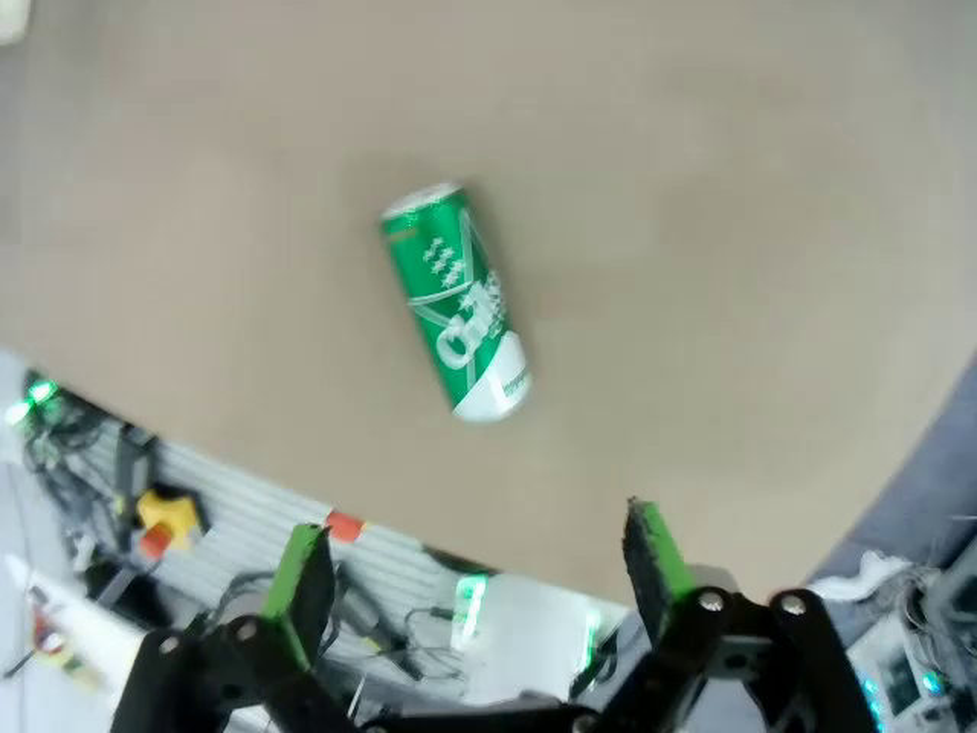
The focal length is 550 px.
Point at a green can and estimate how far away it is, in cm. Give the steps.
Pixel: (455, 324)
Edges: (416, 322), (501, 289)
Span in pixels = sqrt((501 - 416)^2 + (322 - 289)^2) = 91 px
True span ≈ 5.1 cm
Distance from the camera = focal length * true span / span in pixels = 550 * 5.1 / 91 = 30.8 cm
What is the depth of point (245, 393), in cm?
40.0
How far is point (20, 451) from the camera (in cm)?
58.7
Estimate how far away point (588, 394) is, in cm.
35.2
